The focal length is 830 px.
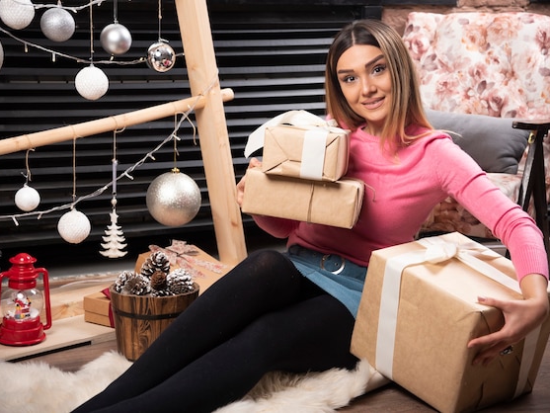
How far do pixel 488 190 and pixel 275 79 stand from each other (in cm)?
158

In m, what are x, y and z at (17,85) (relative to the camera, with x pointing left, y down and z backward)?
(0.90, -0.42, -2.89)

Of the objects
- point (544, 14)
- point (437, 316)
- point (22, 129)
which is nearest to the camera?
point (437, 316)

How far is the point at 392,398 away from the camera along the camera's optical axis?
2.04 m

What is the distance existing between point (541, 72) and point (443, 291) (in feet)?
5.43

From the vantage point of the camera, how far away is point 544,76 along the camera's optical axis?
10.2 ft

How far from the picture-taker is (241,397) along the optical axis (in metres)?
1.87

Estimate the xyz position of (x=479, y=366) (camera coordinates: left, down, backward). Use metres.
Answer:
(-0.45, 0.35, -1.81)

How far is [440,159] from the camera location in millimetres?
1966

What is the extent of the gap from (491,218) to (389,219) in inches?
11.2

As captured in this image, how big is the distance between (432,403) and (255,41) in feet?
5.88

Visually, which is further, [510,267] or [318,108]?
[318,108]

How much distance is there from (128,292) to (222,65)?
1.37 metres

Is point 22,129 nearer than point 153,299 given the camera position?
No

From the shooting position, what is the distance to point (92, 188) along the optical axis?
303 cm

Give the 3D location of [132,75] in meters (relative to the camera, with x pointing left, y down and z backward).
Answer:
(0.53, -0.49, -3.09)

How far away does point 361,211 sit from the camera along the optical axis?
81.9 inches

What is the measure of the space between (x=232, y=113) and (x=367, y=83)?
4.19 ft

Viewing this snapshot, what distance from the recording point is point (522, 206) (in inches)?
108

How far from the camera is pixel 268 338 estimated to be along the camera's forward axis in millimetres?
1871

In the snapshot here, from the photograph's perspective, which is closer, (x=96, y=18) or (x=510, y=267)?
(x=510, y=267)

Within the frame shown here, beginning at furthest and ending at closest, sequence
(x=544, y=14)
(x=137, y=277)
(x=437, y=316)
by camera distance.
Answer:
(x=544, y=14)
(x=137, y=277)
(x=437, y=316)

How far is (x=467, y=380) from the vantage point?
181 cm
